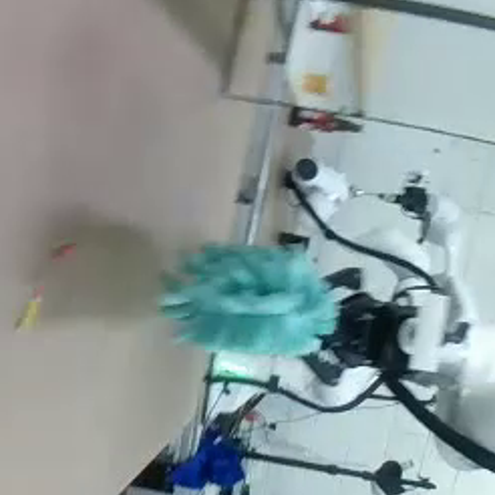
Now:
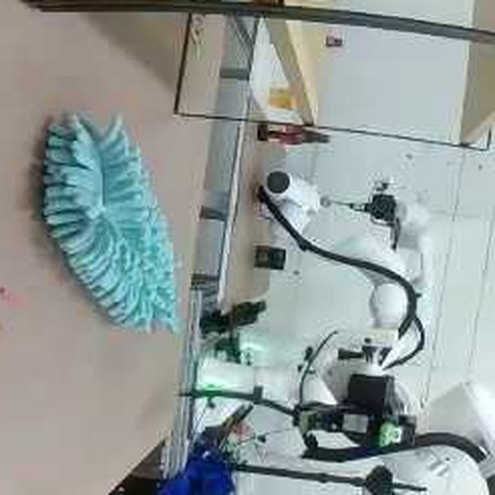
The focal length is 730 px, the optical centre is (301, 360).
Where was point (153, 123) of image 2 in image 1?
[201, 104]
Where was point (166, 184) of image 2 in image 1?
[207, 166]
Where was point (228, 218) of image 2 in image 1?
[255, 203]
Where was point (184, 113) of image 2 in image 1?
[230, 95]
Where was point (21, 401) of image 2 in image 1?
[58, 384]
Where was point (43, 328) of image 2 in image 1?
[84, 310]
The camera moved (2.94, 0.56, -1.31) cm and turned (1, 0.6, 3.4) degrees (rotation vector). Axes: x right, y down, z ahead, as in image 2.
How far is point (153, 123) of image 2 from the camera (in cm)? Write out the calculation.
Same point in image 1: (201, 104)
Lens distortion: too large to triangulate
Depth by eye ≈ 71.6 cm
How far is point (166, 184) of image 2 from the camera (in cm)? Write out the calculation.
Same point in image 1: (207, 166)
Lens distortion: too large to triangulate
Depth by eye ≈ 80.2 cm
